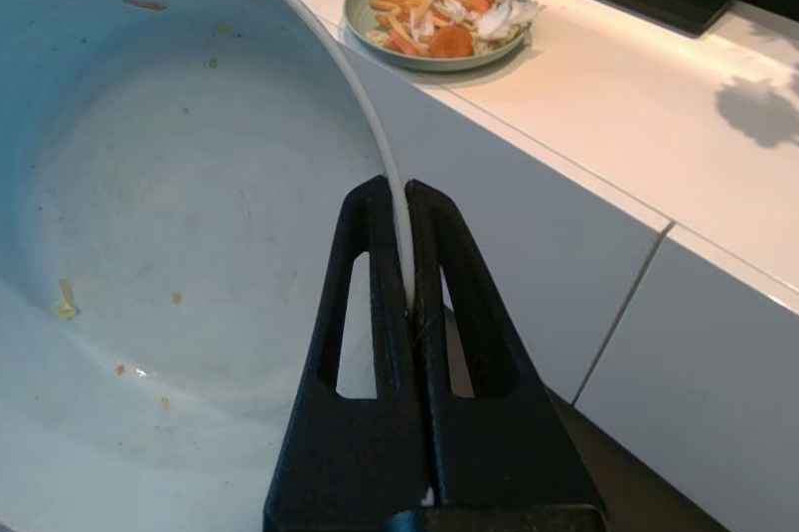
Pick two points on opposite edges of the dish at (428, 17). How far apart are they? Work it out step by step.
True size ~ 19.3 cm
Endpoints: (346, 17), (534, 17)
Apparent size = 534 - 346 = 188 px
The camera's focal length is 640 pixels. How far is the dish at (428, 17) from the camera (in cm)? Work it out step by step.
Distance = focal length * true size / apparent size = 640 * 19.3 / 188 = 65.7 cm
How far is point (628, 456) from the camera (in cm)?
78.1
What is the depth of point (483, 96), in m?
0.608
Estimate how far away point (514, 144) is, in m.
0.566
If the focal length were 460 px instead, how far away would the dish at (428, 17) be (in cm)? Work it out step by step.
Distance = focal length * true size / apparent size = 460 * 19.3 / 188 = 47.2 cm
